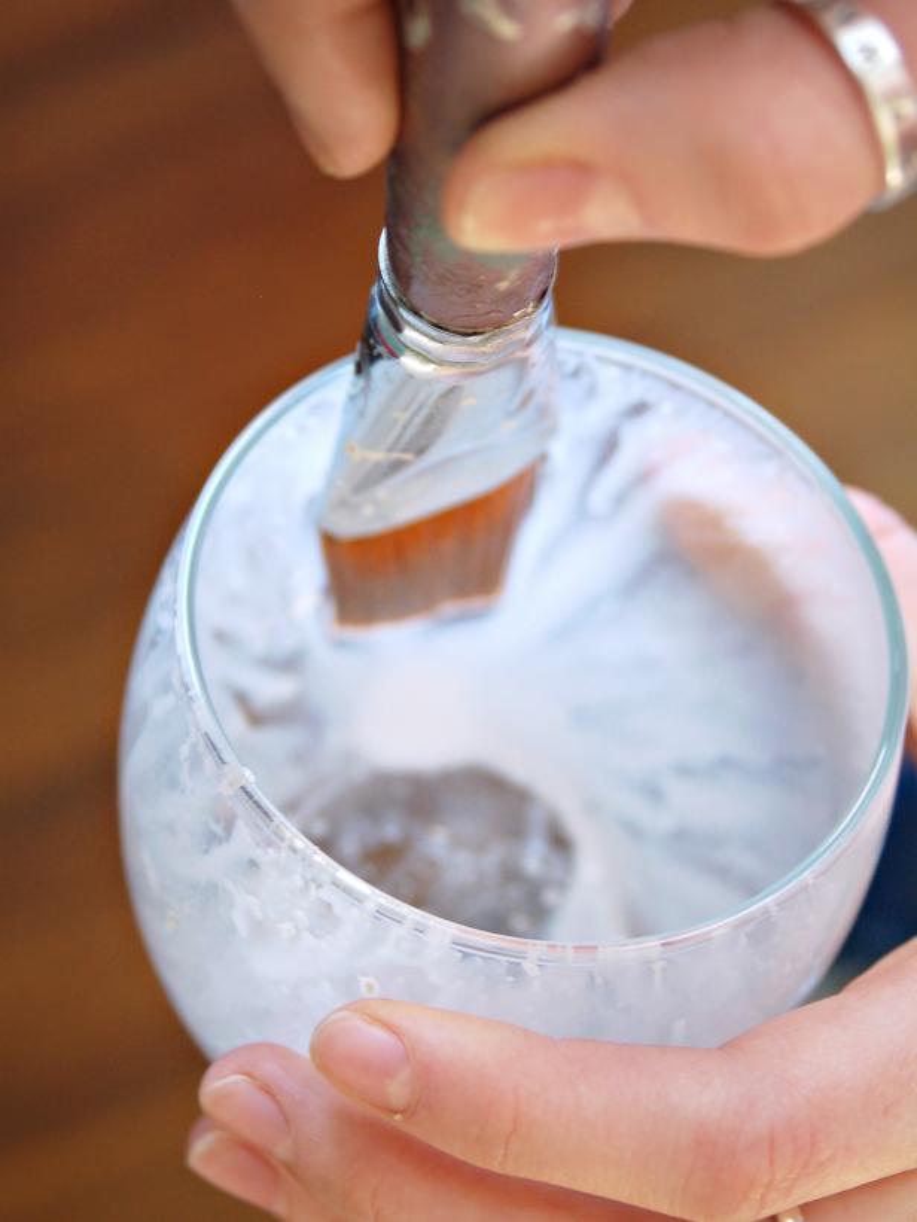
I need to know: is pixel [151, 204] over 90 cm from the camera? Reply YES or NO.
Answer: NO
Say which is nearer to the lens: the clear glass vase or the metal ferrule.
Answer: the metal ferrule
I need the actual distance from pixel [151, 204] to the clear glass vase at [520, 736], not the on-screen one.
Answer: 11.4 cm
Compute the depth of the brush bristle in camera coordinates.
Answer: 29.0 cm
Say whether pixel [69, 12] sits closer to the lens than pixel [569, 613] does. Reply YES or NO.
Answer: NO
